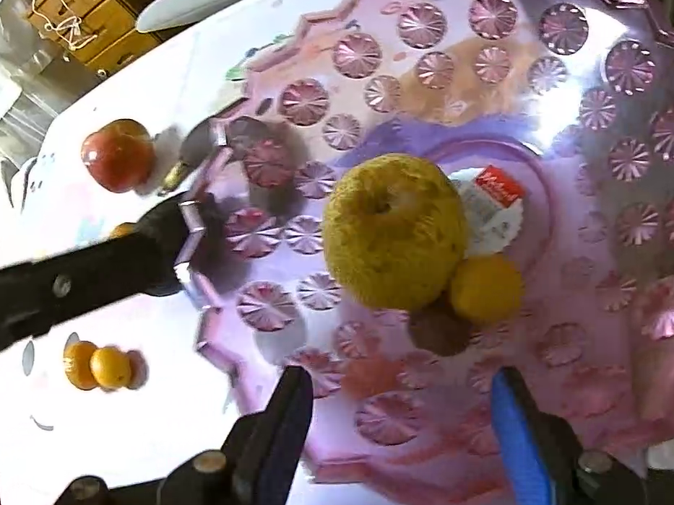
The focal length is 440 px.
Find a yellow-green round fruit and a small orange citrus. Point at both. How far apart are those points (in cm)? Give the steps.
Yellow-green round fruit: at (394, 230), depth ≈ 18.8 cm
Small orange citrus: at (486, 289), depth ≈ 19.3 cm
Gap across the image ≈ 4.8 cm
Depth gap = 19.3 - 18.8 = 0.5 cm
Total distance = √(gap across the image² + depth gap²) = √(4.8² + 0.5²) = 4.8 cm
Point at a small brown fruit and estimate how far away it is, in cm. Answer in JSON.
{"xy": [439, 328], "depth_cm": 21.8}
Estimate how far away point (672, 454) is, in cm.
16.8
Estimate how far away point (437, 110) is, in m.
0.257
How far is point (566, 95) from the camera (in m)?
0.219
